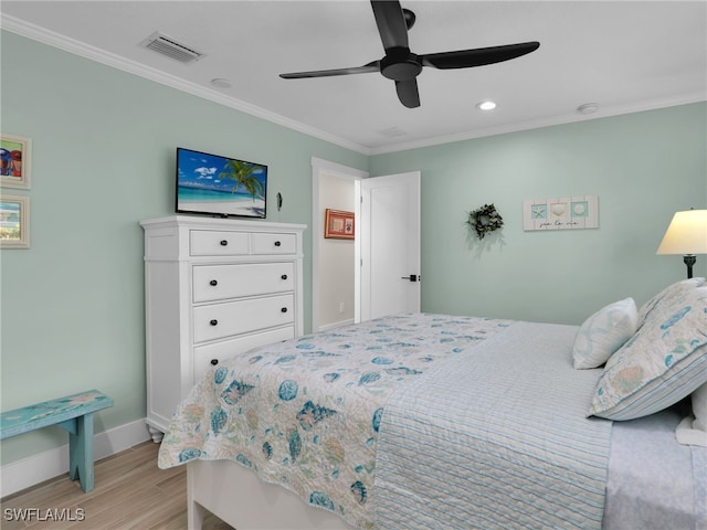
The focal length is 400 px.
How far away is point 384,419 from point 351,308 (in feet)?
15.7

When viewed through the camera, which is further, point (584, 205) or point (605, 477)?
point (584, 205)

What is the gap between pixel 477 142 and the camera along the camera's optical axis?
414 cm

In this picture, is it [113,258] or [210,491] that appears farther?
[113,258]

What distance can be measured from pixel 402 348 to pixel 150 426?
195cm

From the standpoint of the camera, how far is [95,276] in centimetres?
250

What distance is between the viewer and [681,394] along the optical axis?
3.36 ft

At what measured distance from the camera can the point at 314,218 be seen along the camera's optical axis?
410 centimetres

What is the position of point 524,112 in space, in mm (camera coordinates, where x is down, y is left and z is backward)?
(-1367, -1525, -3572)

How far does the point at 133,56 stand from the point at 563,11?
2562mm

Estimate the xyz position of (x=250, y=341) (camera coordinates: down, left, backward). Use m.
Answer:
(0.54, 0.73, -2.82)

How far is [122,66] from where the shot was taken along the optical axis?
2594 mm

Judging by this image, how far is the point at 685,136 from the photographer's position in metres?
3.24

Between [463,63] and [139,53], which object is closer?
[463,63]

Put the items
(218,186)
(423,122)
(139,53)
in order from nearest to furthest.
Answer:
(139,53) → (218,186) → (423,122)

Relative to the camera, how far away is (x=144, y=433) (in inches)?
108

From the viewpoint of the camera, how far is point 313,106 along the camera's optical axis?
3453 mm

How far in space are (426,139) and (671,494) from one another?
13.3 feet

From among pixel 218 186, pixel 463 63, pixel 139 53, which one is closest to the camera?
pixel 463 63

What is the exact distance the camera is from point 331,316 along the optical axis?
222 inches

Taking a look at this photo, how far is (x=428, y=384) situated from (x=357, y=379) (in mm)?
248

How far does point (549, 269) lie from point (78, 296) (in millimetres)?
3794

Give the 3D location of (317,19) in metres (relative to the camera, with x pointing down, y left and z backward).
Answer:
(-1.33, 0.19, -2.16)
